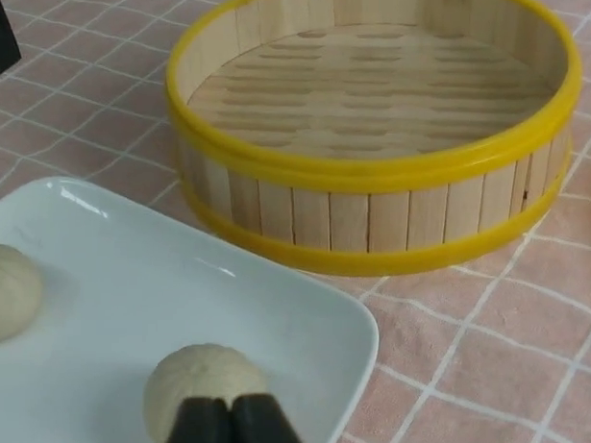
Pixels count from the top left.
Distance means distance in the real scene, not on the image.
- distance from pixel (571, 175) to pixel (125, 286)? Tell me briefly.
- Straight-line distance, pixel (571, 175) to pixel (125, 286): 0.251 m.
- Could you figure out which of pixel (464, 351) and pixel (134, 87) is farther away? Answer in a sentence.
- Between pixel (464, 351) and pixel (134, 87), the one lying at greater depth is pixel (134, 87).
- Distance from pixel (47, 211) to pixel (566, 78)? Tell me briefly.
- The straight-line distance between pixel (566, 78) and pixel (47, 211) is 0.275 m.
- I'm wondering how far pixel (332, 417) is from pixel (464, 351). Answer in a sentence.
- Measured point to point, pixel (464, 351) and pixel (332, 417) are 0.079 m apart.
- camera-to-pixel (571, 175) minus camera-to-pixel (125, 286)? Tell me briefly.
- The extra depth of pixel (571, 175) over pixel (125, 286) is 0.067 m.
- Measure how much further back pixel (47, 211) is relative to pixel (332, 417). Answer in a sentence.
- Pixel (47, 211) is farther from the camera than pixel (332, 417) by 0.111 m.
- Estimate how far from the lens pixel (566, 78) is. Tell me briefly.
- Along the camera's viewing axis, pixel (566, 78) is 0.453 m out.
